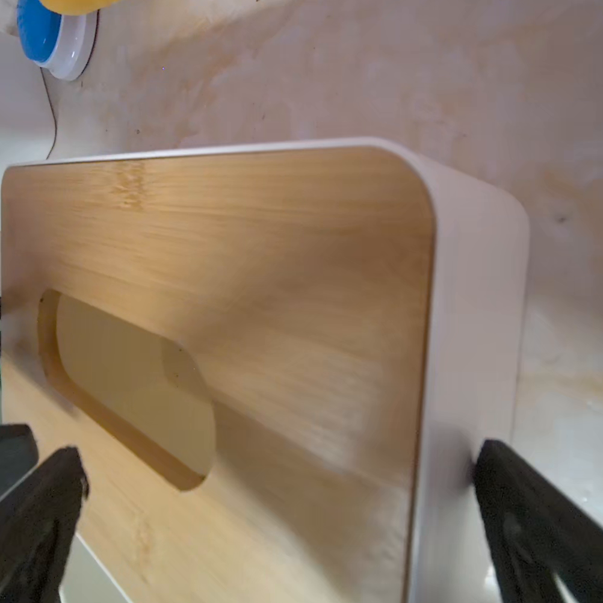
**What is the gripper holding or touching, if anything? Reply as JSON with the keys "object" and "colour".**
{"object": "box with a wooden lid", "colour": "white"}

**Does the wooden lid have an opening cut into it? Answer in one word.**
Yes

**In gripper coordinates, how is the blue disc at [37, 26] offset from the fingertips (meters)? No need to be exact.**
0.19 to the left, 0.09 up and 0.30 forward

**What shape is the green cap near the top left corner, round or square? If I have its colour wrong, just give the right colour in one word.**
Blue

